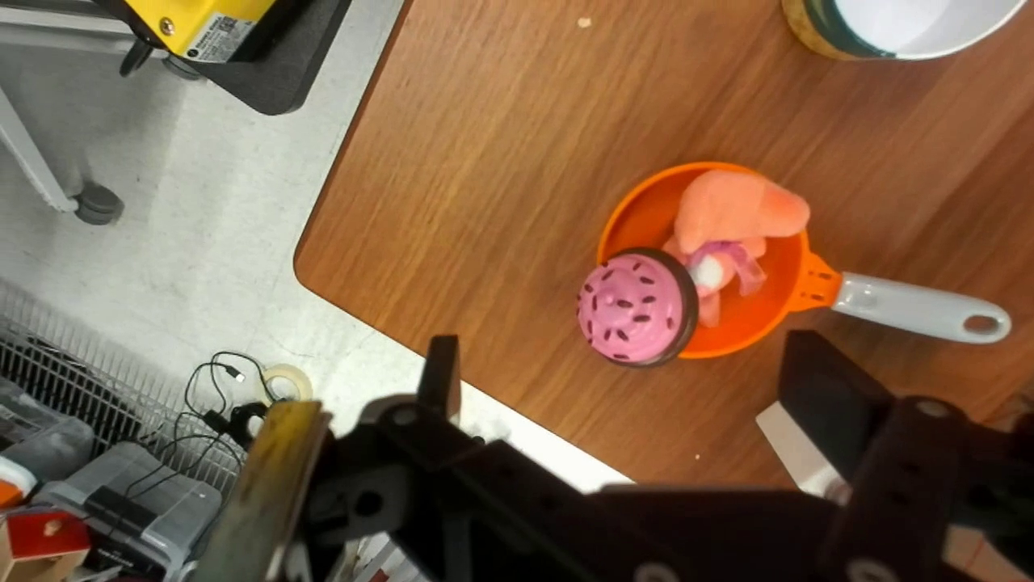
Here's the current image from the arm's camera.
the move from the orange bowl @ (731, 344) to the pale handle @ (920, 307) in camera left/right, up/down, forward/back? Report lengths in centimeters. right: 7 cm / up: 2 cm / back: 3 cm
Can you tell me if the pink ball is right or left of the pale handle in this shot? left
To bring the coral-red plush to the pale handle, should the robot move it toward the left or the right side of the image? right
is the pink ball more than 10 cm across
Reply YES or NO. NO
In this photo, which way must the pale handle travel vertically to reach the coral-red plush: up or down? up
